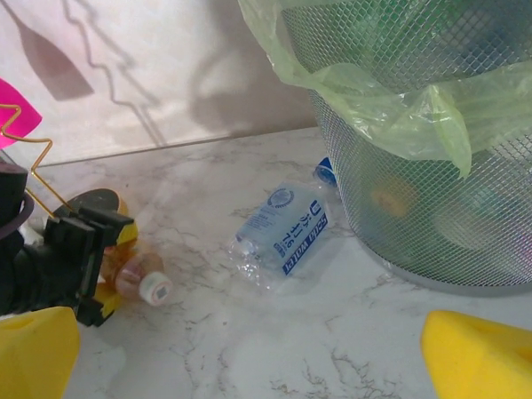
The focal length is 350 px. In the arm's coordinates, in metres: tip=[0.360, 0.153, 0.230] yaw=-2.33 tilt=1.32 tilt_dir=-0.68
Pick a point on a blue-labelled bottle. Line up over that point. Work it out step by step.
Blue-labelled bottle: at (283, 234)
Spot straight below the gripper: below the picture
Gap right in the picture ≈ -0.019 m
Gap up in the picture ≈ 0.177 m
Picture right, in the arm's axes = (cos(yaw), sin(yaw)) = (cos(-2.33), sin(-2.33)) = (-0.688, -0.725)
Picture up, in the arm's axes = (-sin(yaw), cos(yaw)) = (0.725, -0.688)
Move = gap right * picture right + gap up * picture up = -0.019 * (-0.688, -0.725) + 0.177 * (0.725, -0.688) = (0.141, -0.108) m
Goal = tip + move = (0.360, 0.153) + (0.141, -0.108) = (0.501, 0.045) m
Distance to move = sqrt(0.141^2 + (-0.108)^2) = 0.178 m
Lined up to begin with (within 0.02 m)? 0.178 >= 0.02, so no
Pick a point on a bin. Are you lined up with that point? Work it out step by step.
Bin: at (425, 181)
Spot straight below the gripper: below the picture
Gap right in the picture ≈ 0.087 m
Gap up in the picture ≈ 0.119 m
Picture right, in the arm's axes = (cos(yaw), sin(yaw)) = (cos(-2.33), sin(-2.33)) = (-0.688, -0.725)
Picture up, in the arm's axes = (-sin(yaw), cos(yaw)) = (0.725, -0.688)
Move = gap right * picture right + gap up * picture up = 0.087 * (-0.688, -0.725) + 0.119 * (0.725, -0.688) = (0.026, -0.145) m
Goal = tip + move = (0.360, 0.153) + (0.026, -0.145) = (0.386, 0.008) m
Distance to move = sqrt(0.026^2 + (-0.145)^2) = 0.147 m
Lined up (within 0.02 m)? 0.147 >= 0.02, so no
